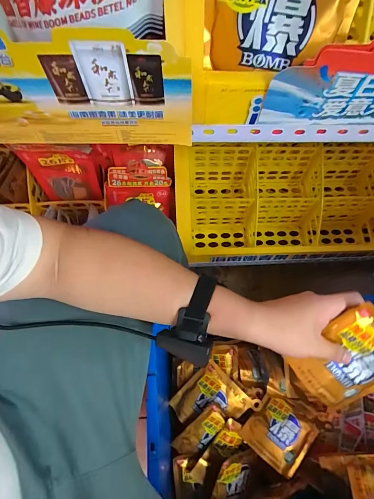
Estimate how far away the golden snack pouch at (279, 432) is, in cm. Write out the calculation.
Edges: (252, 413), (304, 458)
Actual size ≈ 14.3 cm
Size in pixels = √((304 - 252)² + (458 - 413)²) = 69 px
Focal length ≈ 300 px
Depth = focal length · actual size / size in pixels = 300 · 14.3 / 69 = 62.2 cm
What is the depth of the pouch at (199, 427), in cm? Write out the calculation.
Edges: (178, 454), (221, 412)
Actual size ≈ 12.5 cm
Size in pixels = √((221 - 178)² + (454 - 412)²) = 60 px
Depth = focal length · actual size / size in pixels = 300 · 12.5 / 60 = 62.5 cm
